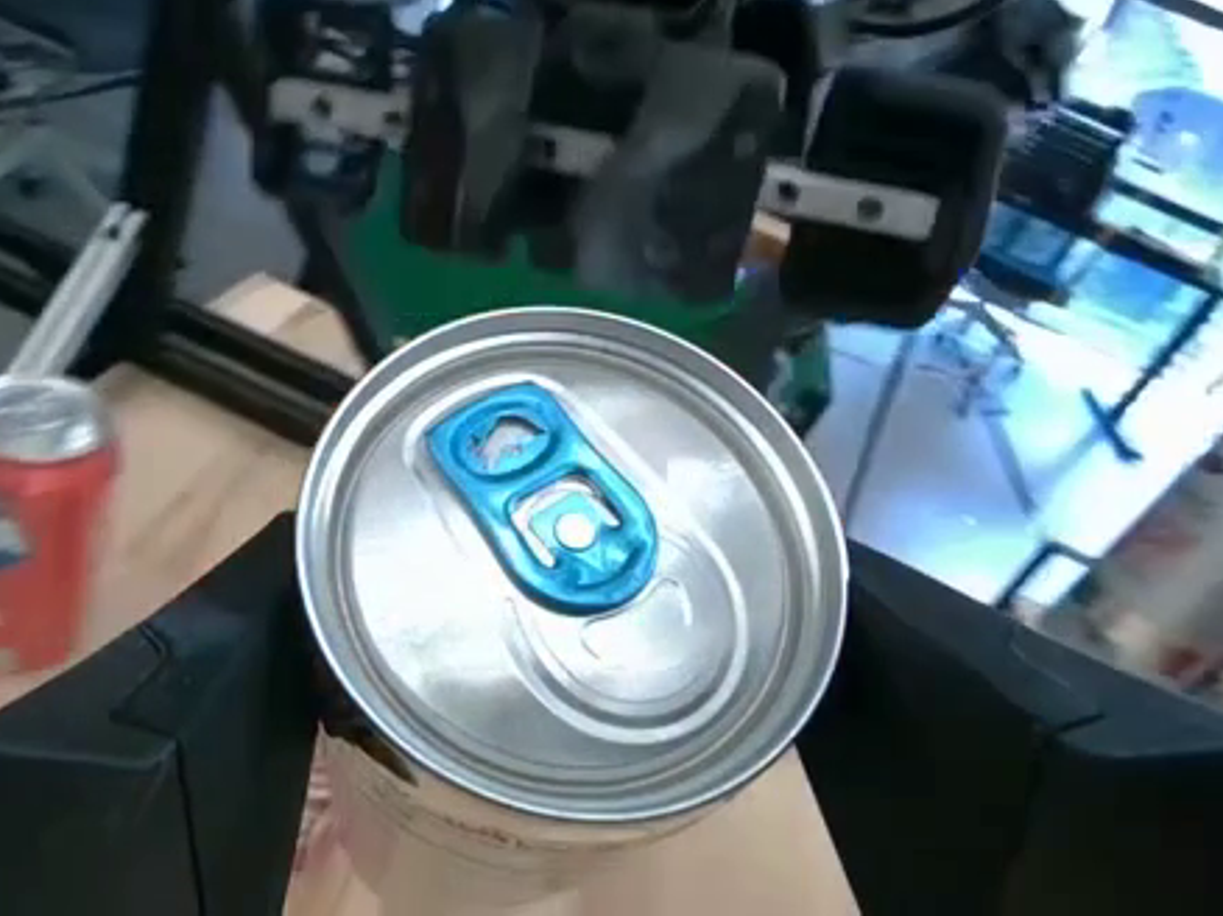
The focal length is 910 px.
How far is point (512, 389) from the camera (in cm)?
9.3
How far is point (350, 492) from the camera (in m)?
0.09
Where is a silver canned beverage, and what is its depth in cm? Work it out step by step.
Location: (573, 557)
Opposite edges: (540, 312), (610, 855)
Size in the image = √((610 − 540)² + (855 − 312)²) = 547 px
Physical size ≈ 5.3 cm
Depth = focal length × physical size / size in the image = 910 × 5.3 / 547 = 8.8 cm
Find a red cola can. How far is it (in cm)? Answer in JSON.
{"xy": [32, 439], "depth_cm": 34.2}
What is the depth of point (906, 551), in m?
2.46
